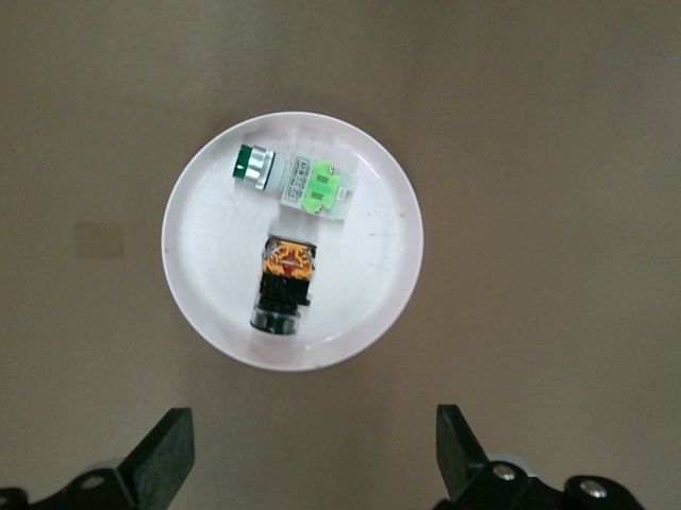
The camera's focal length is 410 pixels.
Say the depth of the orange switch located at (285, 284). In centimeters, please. Roughly 29 cm
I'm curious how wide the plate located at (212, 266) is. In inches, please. Roughly 7 in
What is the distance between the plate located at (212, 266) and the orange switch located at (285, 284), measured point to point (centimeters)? Roughly 6 cm
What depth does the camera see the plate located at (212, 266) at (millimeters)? Roughly 296 mm
